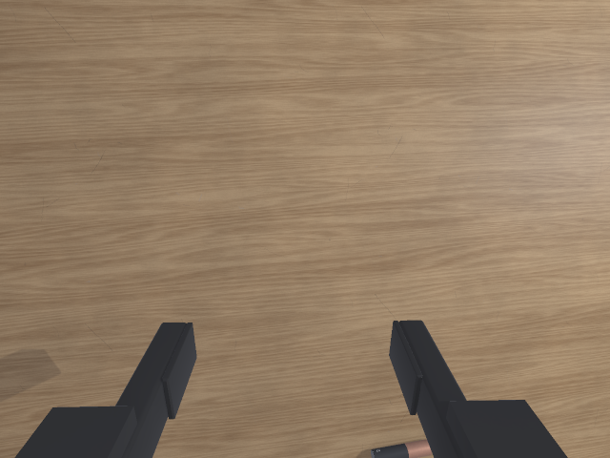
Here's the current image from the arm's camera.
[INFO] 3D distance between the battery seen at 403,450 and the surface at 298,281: 15 centimeters
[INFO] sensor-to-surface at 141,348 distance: 24 centimeters
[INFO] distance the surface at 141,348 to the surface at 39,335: 6 centimeters
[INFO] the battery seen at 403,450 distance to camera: 26 centimeters
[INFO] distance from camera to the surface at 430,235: 26 centimeters
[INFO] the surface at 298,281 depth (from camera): 25 centimeters
